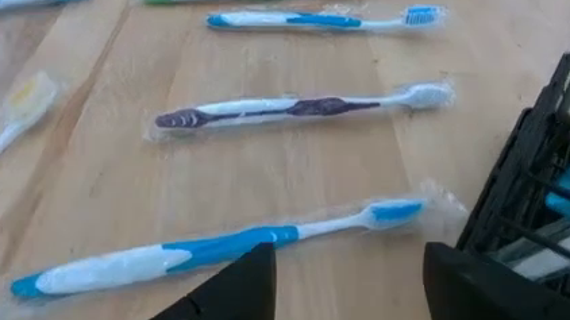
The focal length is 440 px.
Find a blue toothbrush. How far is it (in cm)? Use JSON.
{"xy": [141, 263], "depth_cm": 18.6}
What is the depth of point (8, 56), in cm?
28.4
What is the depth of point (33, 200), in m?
0.210
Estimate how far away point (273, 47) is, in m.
0.324
